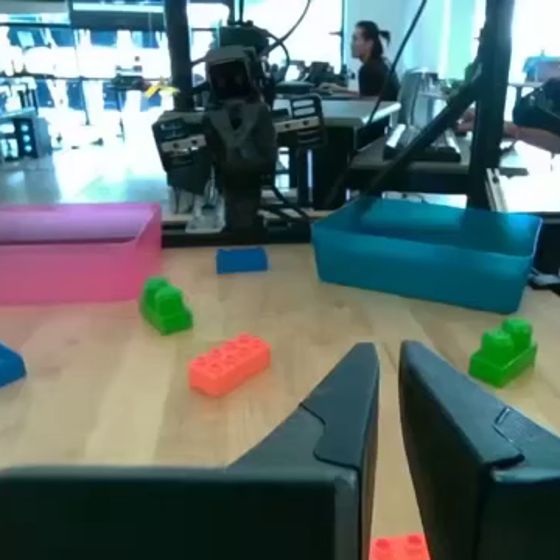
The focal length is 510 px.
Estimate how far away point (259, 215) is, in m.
0.743
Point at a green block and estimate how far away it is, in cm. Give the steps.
Position in the image: (506, 355)
Edges: (490, 331), (516, 376)
Apparent size = √((516 − 490)² + (376 − 331)²) = 52 px
Actual size ≈ 4.3 cm
Depth = focal length × actual size ÷ apparent size = 510 × 4.3 ÷ 52 = 42.2 cm
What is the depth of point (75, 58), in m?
4.266
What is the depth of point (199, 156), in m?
0.557
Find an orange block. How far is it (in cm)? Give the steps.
Position in the image: (235, 360)
Edges: (192, 385), (268, 345)
Apparent size = √((268 − 192)² + (385 − 345)²) = 86 px
Actual size ≈ 6.9 cm
Depth = focal length × actual size ÷ apparent size = 510 × 6.9 ÷ 86 = 40.9 cm
